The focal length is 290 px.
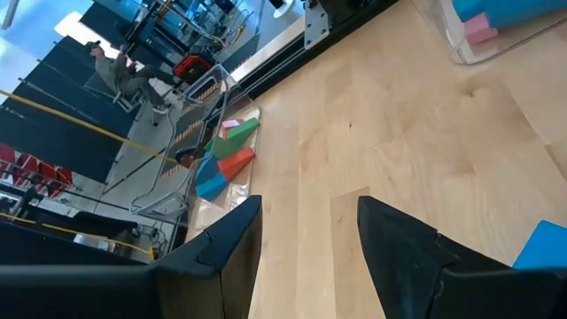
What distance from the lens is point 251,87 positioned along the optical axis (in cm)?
57.5

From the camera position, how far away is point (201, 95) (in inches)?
22.38

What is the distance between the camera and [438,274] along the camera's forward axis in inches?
2.43

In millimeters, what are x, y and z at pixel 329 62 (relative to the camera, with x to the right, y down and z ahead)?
(71, -163, 468)

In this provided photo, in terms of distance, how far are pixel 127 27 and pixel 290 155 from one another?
4.399 m

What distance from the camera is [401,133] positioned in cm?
30.3

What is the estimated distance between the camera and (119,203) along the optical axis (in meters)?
3.736

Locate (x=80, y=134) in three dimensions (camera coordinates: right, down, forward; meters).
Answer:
(-2.675, -0.370, 3.705)

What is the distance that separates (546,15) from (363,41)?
21.9 cm

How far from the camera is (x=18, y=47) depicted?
131.88 inches

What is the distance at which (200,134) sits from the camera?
23.18 inches

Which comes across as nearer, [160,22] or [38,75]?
[38,75]

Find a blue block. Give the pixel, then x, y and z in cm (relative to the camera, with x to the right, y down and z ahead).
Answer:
[542, 247], at (15.7, 5.2, 17.4)

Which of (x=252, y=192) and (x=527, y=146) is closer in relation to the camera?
(x=527, y=146)

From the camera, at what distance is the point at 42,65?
3476mm

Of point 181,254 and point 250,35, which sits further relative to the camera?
point 250,35

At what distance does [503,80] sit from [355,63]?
200 millimetres

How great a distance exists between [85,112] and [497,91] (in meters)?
4.477
